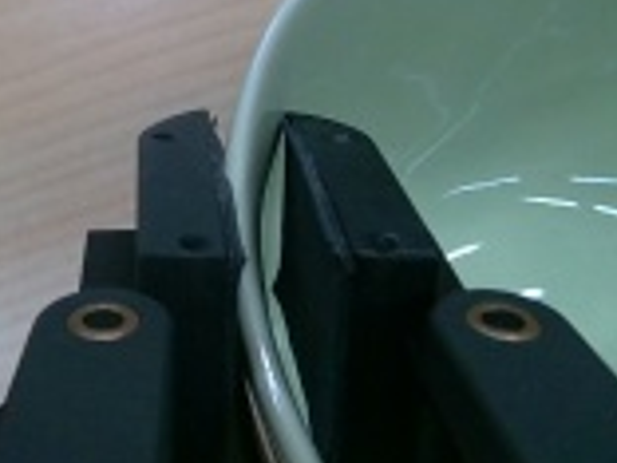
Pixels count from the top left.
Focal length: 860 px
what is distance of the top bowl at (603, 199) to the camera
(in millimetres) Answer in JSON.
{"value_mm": 178}

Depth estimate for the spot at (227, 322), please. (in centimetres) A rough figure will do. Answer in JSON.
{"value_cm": 8}

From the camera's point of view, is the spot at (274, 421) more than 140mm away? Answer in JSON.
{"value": false}

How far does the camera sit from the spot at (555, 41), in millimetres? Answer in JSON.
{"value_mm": 157}

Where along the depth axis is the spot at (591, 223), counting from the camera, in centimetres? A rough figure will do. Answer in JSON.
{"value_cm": 18}

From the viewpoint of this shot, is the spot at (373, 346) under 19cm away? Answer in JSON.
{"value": true}

